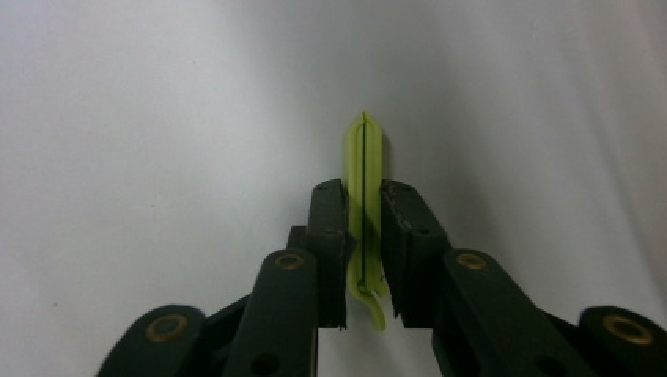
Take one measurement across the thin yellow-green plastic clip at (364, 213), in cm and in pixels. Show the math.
True size: about 5.0 cm
Opposite edges: (361, 115), (367, 305)
Size in pixels = sqrt((367 - 361)^2 + (305 - 115)^2) = 190 px
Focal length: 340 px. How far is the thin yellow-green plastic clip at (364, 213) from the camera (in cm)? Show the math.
Distance = focal length * true size / size in pixels = 340 * 5.0 / 190 = 8.9 cm
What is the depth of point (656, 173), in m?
0.123
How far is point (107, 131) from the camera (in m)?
0.106
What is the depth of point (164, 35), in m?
0.106
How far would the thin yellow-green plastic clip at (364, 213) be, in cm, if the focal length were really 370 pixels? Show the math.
Distance = focal length * true size / size in pixels = 370 * 5.0 / 190 = 9.7 cm
